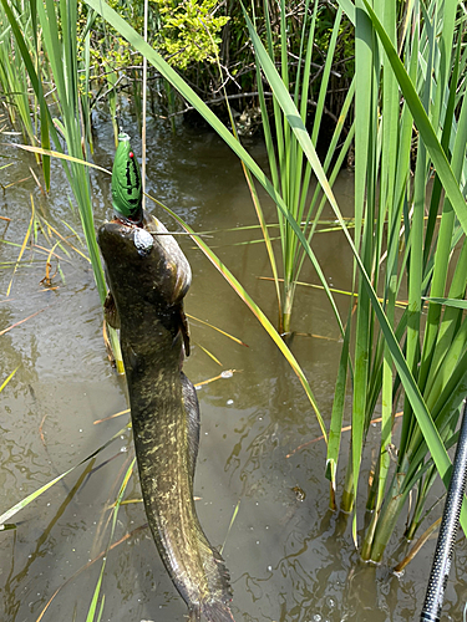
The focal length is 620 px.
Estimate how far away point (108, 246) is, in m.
0.500
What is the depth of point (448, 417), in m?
0.569
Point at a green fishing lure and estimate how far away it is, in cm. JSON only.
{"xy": [126, 182], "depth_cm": 44.0}
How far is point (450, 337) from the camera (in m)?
0.557
